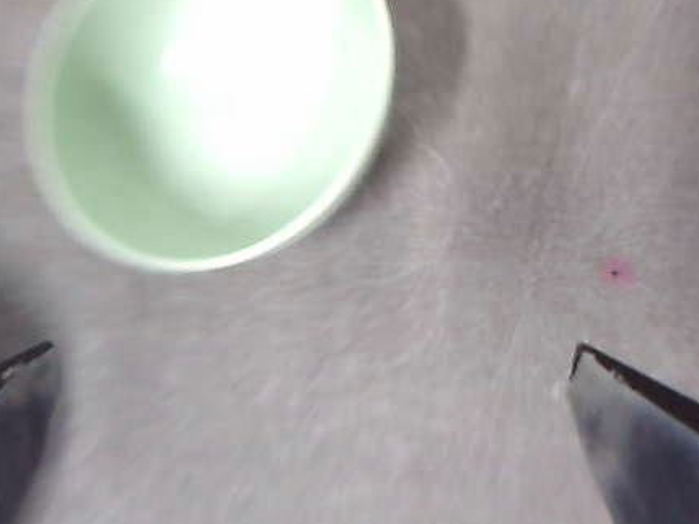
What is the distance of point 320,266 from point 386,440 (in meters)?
0.07

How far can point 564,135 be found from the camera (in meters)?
0.27

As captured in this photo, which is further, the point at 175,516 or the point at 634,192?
the point at 175,516

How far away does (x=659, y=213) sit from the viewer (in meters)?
0.26

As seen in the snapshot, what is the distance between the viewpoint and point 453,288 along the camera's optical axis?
271 mm

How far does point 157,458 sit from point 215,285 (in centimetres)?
7.1

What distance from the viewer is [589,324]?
10.10 inches

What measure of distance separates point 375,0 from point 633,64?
0.10 meters

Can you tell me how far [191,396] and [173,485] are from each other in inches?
1.34

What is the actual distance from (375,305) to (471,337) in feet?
0.12

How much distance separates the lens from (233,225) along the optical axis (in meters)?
0.28

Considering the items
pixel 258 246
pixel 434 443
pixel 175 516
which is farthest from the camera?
pixel 175 516

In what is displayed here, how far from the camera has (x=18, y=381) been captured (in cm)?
11.0

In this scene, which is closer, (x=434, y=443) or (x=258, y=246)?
(x=258, y=246)

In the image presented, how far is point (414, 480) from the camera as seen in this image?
10.36 inches

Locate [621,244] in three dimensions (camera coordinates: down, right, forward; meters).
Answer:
(-0.006, 0.094, 0.258)

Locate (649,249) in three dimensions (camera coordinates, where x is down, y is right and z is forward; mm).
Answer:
(-4, 102, 255)

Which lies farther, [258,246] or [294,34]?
[294,34]

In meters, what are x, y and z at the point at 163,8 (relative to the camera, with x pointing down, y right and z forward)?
(-0.102, -0.075, 0.288)

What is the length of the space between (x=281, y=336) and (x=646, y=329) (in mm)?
130

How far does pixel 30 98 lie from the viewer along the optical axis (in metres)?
0.34

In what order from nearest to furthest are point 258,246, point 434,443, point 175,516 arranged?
point 258,246 → point 434,443 → point 175,516

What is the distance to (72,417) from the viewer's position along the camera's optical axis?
30.4cm
